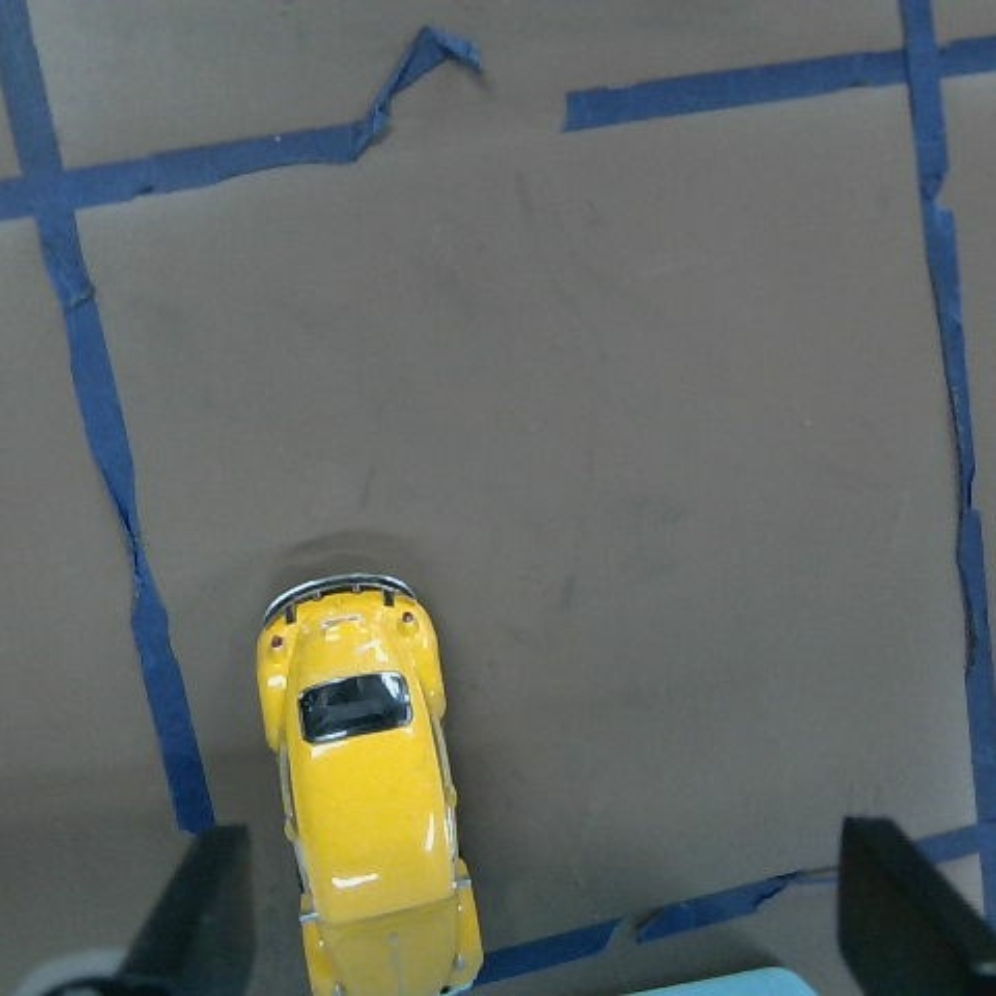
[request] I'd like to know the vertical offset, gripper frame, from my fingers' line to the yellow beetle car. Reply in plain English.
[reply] In the eye-in-hand camera, the up/down gap between the gripper's aim and the yellow beetle car is 3 mm up.
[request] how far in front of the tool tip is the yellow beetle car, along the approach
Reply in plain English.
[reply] Looking down the gripper's axis, the fingertips are behind the yellow beetle car by 79 mm.
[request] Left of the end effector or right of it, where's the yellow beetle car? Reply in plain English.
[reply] To reach the yellow beetle car, the hand has to go left.
